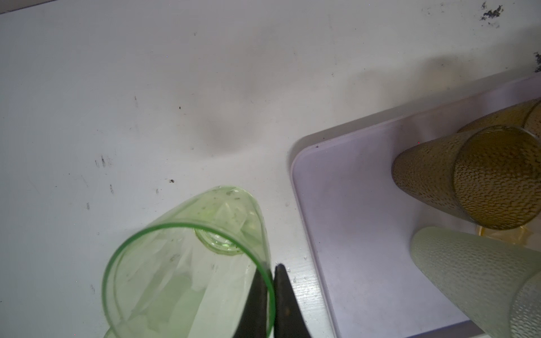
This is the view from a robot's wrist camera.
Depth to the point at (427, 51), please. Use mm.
242 mm

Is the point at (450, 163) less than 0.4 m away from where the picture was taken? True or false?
True

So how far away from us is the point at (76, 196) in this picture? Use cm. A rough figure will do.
26 cm

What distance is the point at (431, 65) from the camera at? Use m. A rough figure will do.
0.24 m

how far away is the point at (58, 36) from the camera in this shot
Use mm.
259 mm

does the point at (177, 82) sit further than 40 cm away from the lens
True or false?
False

